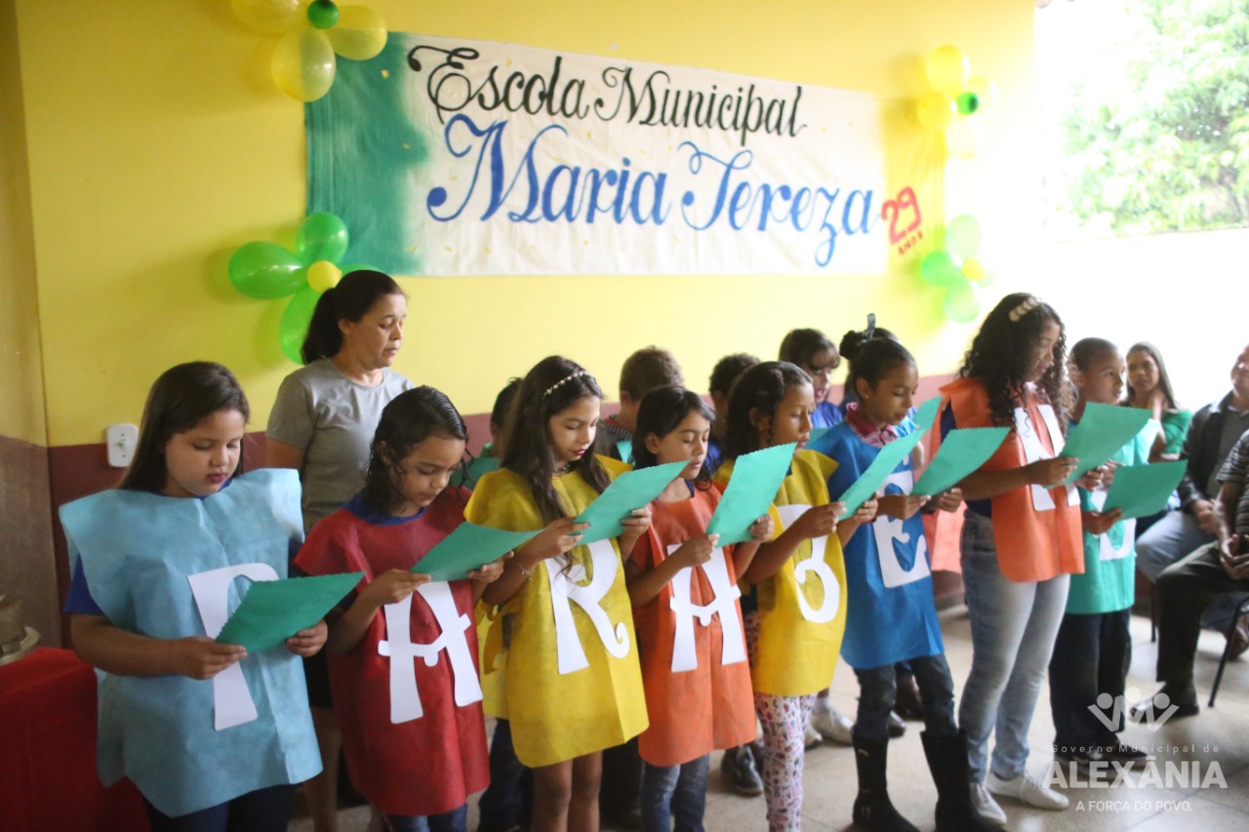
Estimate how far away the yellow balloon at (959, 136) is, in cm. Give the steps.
Edges: (962, 117), (962, 159)
Real span ~ 19.7 cm
Span in pixels = 159 - 117 = 42 px
Focal length ~ 1000 px
Distance from the camera = focal length * real span / span in pixels = 1000 * 19.7 / 42 = 469.0 cm
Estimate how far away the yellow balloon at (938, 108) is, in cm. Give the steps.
Edges: (914, 110), (956, 110)
Real span ~ 19.2 cm
Span in pixels = 956 - 914 = 42 px
Distance from the camera = focal length * real span / span in pixels = 1000 * 19.2 / 42 = 457.1 cm
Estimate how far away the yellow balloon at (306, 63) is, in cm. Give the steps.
Edges: (304, 25), (304, 102)
Real span ~ 22.8 cm
Span in pixels = 102 - 25 = 77 px
Distance from the camera = focal length * real span / span in pixels = 1000 * 22.8 / 77 = 296.1 cm
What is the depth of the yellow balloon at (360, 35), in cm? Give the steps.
Edges: (326, 33), (387, 33)
Real span ~ 19.1 cm
Span in pixels = 387 - 326 = 61 px
Distance from the camera = focal length * real span / span in pixels = 1000 * 19.1 / 61 = 313.1 cm
